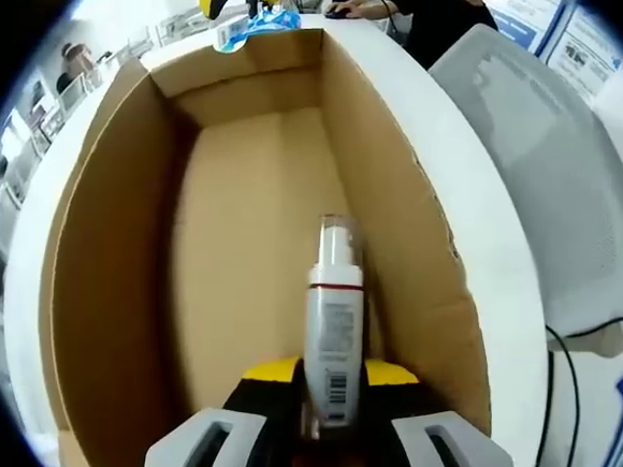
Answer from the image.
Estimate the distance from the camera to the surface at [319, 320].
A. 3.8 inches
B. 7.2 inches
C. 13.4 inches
A
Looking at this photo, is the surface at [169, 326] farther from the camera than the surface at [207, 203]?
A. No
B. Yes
A
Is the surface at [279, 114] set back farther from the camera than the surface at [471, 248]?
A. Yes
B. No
A
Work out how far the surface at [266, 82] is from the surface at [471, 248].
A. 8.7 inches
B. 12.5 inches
A
